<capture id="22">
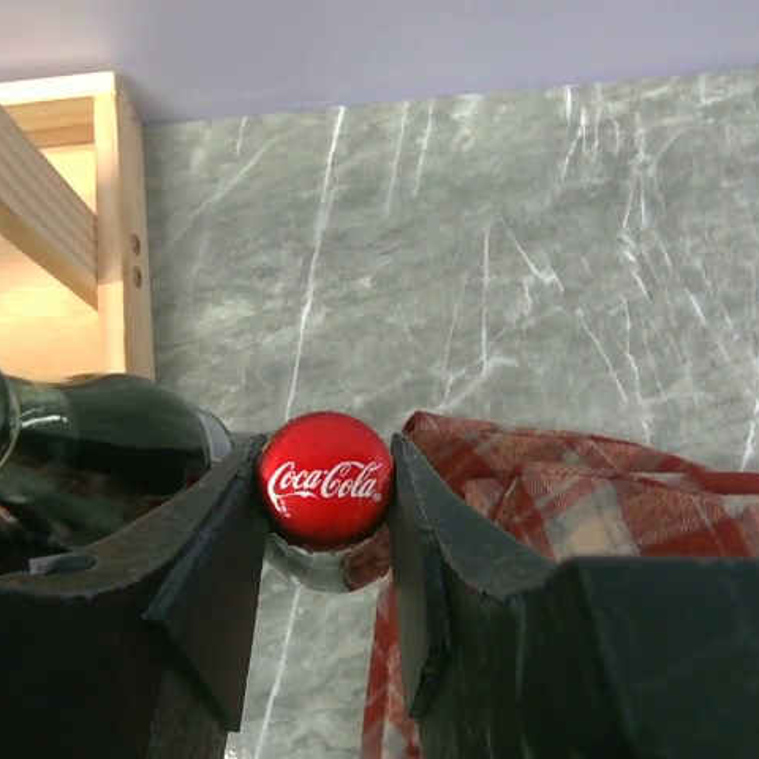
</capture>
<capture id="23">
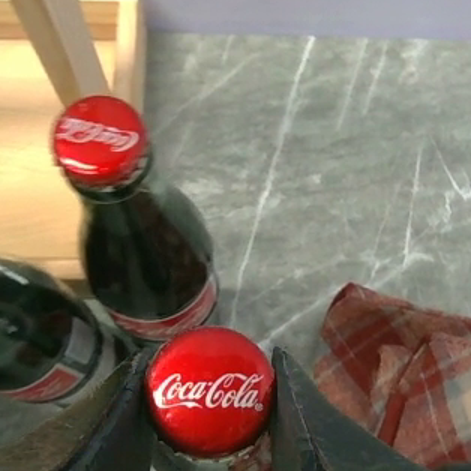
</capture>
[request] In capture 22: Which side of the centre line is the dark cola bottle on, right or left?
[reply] left
